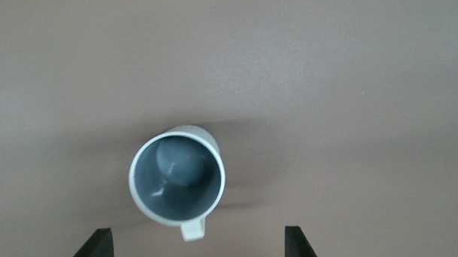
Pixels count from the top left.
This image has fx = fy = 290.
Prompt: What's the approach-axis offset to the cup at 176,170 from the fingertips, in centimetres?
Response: around 17.9 cm

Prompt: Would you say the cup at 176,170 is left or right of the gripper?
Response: left

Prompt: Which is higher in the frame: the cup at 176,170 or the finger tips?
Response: the cup at 176,170

